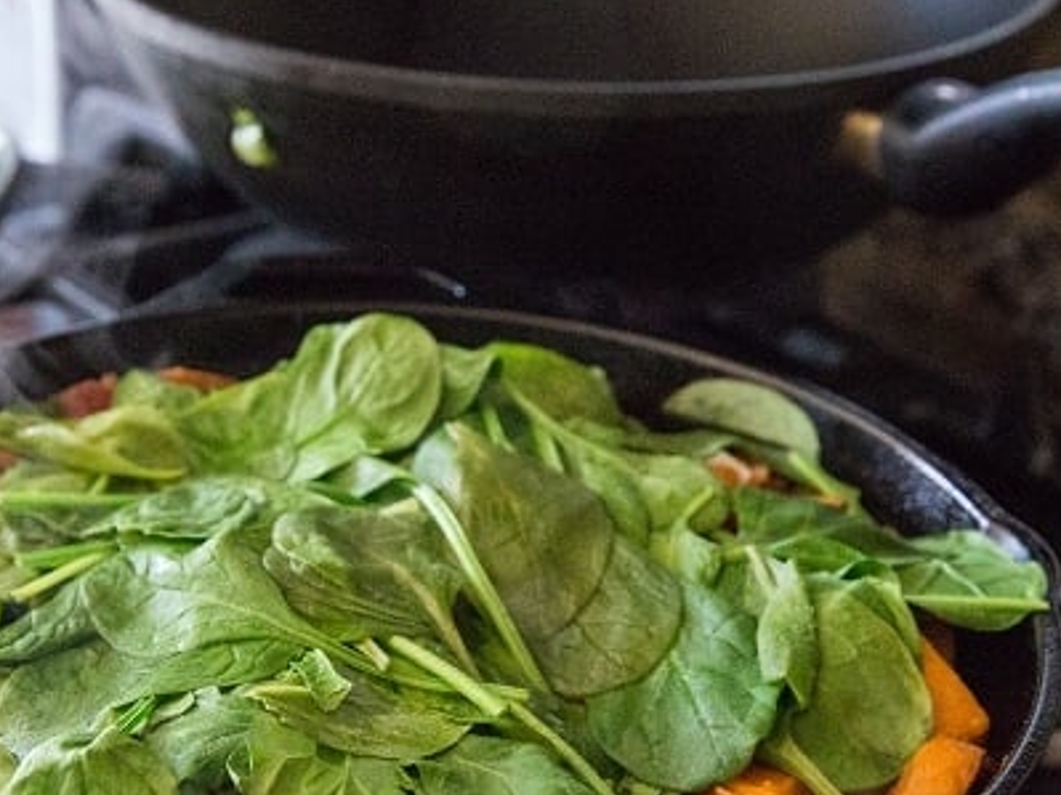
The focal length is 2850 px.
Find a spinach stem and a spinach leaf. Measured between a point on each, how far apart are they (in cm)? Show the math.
Spinach stem: at (583, 772), depth ≈ 51.6 cm
Spinach leaf: at (913, 562), depth ≈ 57.6 cm
Offset in the image plane ≈ 8.0 cm
Depth offset = 57.6 - 51.6 = 6.0 cm
Straight-line distance = sqrt(offset in the image plane^2 + depth offset^2) = sqrt(8.0^2 + 6.0^2) = 10.0 cm
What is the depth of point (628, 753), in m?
0.53
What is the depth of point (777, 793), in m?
0.53
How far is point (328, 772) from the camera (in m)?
0.49
